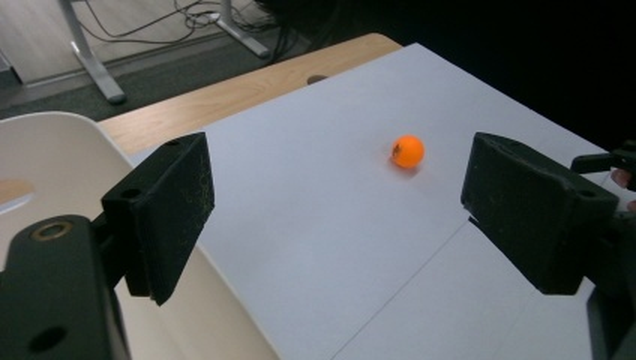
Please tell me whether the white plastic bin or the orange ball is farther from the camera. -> the orange ball
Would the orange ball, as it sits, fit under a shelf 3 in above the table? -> yes
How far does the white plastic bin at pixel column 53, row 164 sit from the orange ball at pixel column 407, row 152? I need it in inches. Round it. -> 13 in
